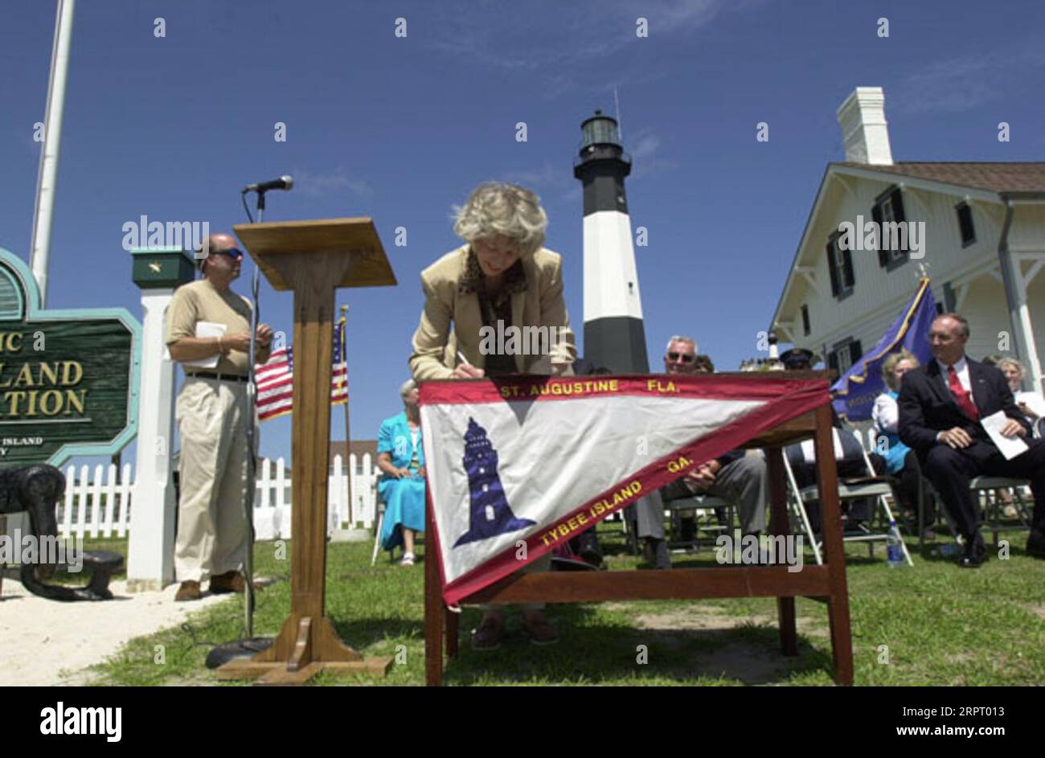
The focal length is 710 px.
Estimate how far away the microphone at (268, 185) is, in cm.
308.2
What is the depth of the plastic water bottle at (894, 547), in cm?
543.4
